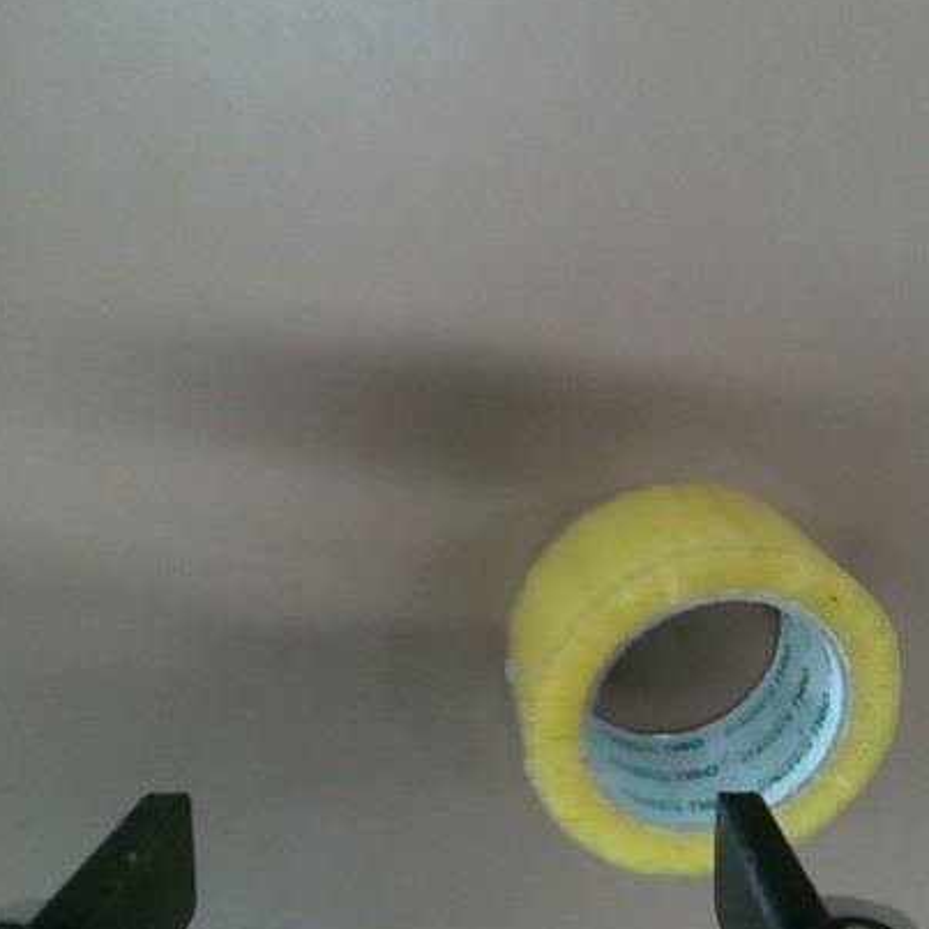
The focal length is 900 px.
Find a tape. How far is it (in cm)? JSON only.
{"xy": [660, 552], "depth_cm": 23.6}
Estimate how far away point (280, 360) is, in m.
0.25
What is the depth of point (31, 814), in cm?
28.6
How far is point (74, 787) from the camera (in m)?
0.28
